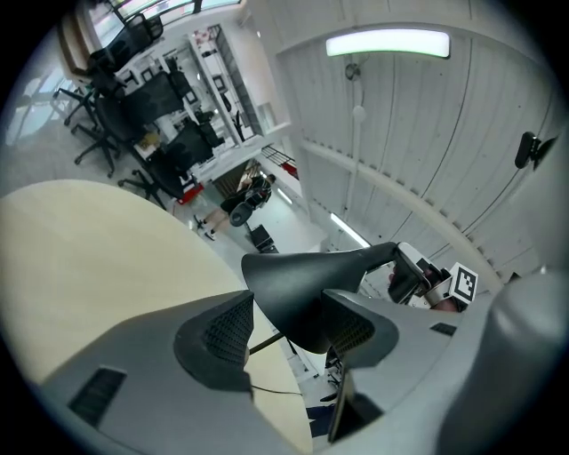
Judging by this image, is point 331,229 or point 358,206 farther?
point 331,229

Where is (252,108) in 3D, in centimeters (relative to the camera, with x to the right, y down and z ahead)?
(-51.0, -180.7, 163.6)

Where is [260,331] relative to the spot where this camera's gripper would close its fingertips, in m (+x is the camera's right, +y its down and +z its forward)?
(-0.122, 0.444, 0.417)

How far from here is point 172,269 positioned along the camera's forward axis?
0.32 metres

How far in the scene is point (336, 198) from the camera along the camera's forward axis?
3205 mm

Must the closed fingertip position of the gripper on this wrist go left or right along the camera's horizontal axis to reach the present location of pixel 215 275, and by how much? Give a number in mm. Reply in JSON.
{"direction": "left", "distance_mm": 319}

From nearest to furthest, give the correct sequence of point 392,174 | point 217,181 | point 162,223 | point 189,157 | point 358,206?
point 162,223 < point 189,157 < point 392,174 < point 358,206 < point 217,181

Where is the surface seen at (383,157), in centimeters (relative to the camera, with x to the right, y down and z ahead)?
(136.4, -95.3, 149.5)

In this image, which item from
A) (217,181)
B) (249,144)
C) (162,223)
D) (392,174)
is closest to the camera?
(162,223)

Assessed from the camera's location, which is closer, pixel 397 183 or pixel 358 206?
pixel 397 183

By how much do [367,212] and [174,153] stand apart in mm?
3277

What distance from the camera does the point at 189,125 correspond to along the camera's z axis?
1.13m

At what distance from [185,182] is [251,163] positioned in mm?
4987

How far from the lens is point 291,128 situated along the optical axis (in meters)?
2.44

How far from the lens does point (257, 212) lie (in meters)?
5.84

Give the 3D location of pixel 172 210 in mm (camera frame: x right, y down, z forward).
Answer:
(-1650, -234, 1606)

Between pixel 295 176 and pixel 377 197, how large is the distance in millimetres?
3792

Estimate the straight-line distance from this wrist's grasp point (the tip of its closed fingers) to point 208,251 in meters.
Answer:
0.65

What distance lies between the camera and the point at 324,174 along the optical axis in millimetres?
3021

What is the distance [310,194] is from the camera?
13.883 ft

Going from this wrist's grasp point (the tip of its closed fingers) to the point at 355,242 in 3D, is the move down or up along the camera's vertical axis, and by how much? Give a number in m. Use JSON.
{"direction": "down", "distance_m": 0.407}

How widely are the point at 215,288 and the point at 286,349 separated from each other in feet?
8.38

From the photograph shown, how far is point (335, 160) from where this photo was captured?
2.15m

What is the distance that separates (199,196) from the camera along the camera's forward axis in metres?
2.39

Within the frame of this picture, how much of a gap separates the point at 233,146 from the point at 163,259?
2546 mm

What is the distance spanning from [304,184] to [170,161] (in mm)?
3285

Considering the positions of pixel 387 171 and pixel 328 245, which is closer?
pixel 387 171
